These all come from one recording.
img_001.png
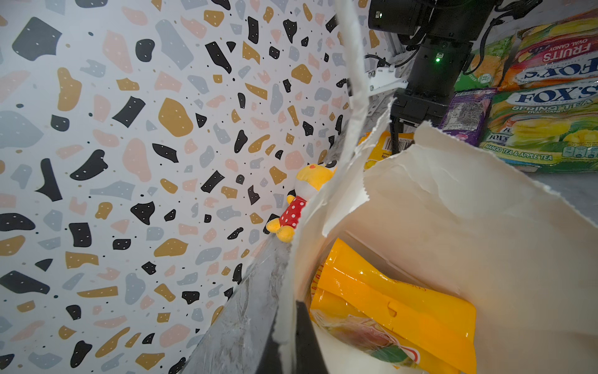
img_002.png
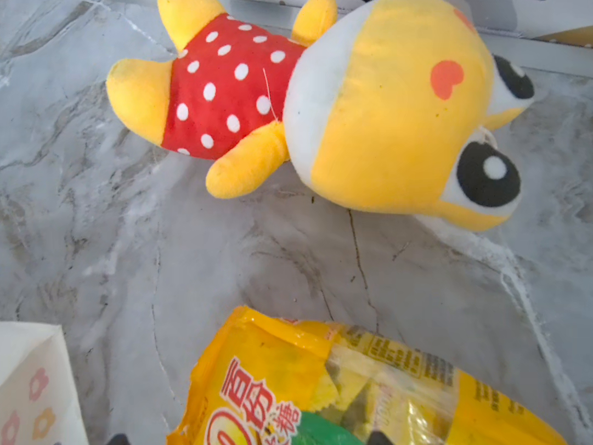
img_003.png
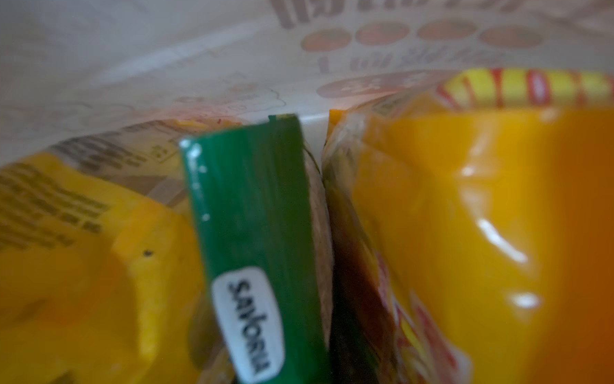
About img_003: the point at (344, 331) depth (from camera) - 8.2 centimeters
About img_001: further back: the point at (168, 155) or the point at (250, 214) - the point at (250, 214)
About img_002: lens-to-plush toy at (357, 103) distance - 16.0 centimeters
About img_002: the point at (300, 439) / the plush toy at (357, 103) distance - 13.0 centimeters
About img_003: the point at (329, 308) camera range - 7.3 centimeters
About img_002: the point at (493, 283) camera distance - 21.4 centimeters
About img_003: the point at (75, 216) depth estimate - 5.3 centimeters
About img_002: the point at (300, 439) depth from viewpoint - 14.4 centimeters
